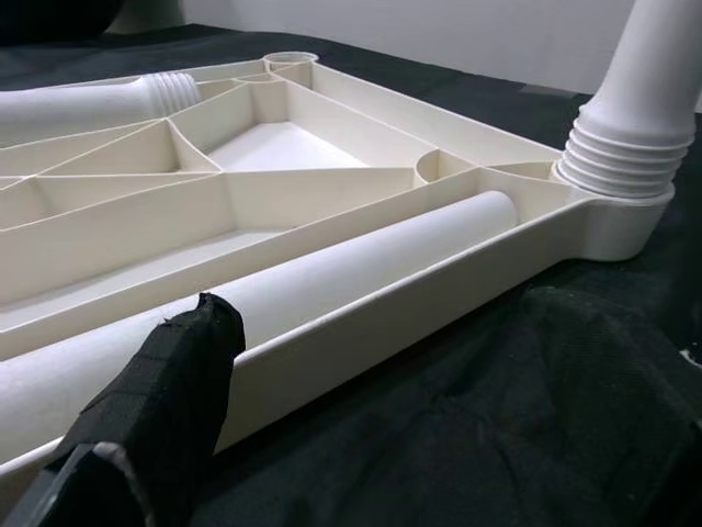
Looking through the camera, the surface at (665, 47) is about 169 mm away.
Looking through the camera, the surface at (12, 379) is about 112 mm away.
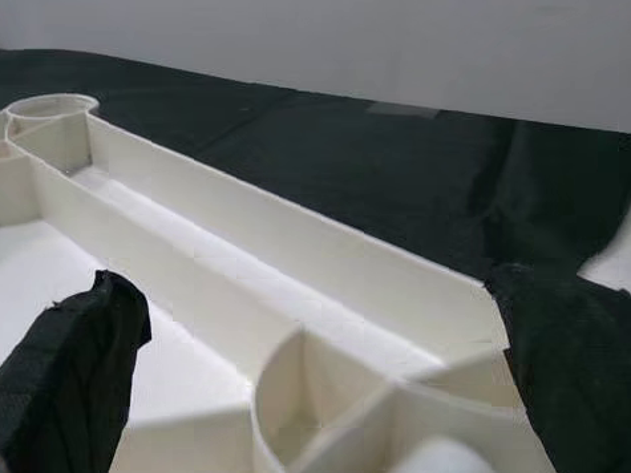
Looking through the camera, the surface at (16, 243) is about 285 mm away.
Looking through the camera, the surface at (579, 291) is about 82 mm away.
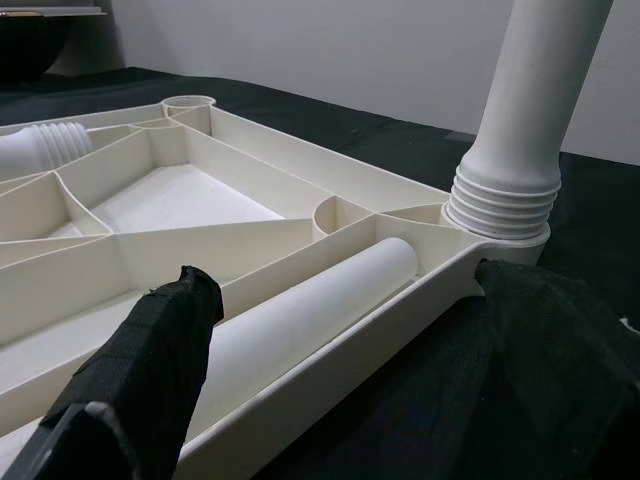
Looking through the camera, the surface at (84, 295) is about 197 mm away.
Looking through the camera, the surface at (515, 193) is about 189 mm away.
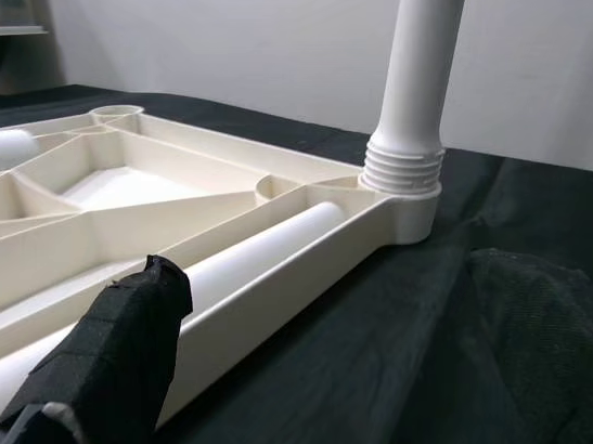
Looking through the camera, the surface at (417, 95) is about 246 mm away.
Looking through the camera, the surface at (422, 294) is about 232 mm away.
